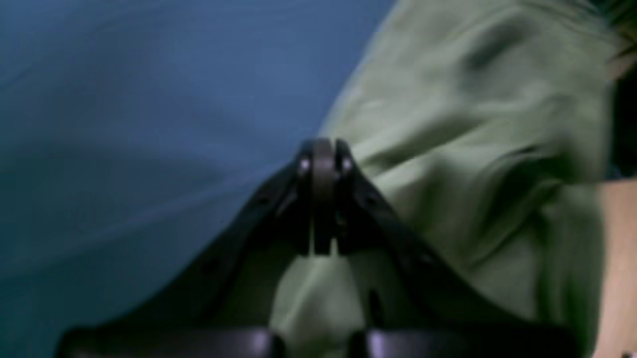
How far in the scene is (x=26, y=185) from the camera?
16.8 centimetres

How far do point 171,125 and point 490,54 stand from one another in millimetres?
245

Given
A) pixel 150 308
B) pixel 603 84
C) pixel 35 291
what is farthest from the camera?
pixel 603 84

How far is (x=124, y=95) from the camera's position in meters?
0.183

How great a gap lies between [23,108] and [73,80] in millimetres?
36

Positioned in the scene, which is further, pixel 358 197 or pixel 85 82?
pixel 85 82

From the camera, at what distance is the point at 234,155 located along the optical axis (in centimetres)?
18.6

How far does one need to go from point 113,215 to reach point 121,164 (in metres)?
0.033

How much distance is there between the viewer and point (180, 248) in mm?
175

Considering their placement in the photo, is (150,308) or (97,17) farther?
(97,17)

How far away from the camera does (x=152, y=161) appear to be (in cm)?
17.9

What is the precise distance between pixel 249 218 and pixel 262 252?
1.1 centimetres

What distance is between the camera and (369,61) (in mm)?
208

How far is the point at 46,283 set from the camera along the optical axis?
16.3 centimetres

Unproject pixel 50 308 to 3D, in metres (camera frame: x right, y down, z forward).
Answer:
(-0.168, 0.077, 0.162)

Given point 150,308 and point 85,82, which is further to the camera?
point 85,82

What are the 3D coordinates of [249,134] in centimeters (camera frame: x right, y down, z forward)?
(-5.2, -3.3, 19.0)

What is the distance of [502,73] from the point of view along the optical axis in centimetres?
21.2

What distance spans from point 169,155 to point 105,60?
81 millimetres

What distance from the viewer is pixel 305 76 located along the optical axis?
20.2 cm

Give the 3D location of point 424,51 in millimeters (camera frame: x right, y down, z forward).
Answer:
(80, -103, 213)

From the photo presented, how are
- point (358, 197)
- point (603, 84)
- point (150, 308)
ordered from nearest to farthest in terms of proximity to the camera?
point (150, 308)
point (358, 197)
point (603, 84)

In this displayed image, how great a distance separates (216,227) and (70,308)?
99 mm
